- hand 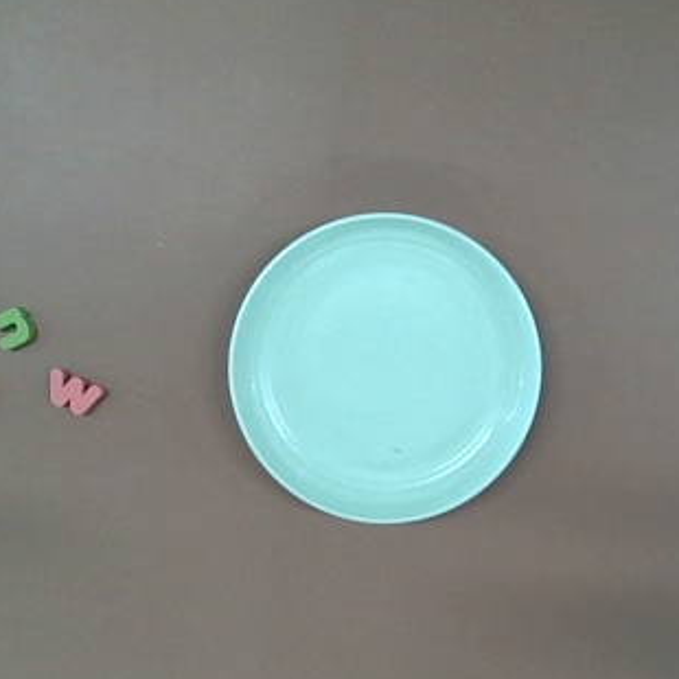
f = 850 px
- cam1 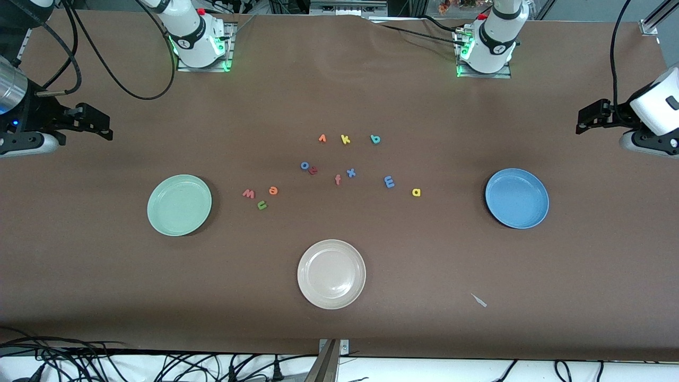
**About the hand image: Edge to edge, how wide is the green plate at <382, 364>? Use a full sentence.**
Measured across, the green plate at <382, 364> comes to 19.9 cm.

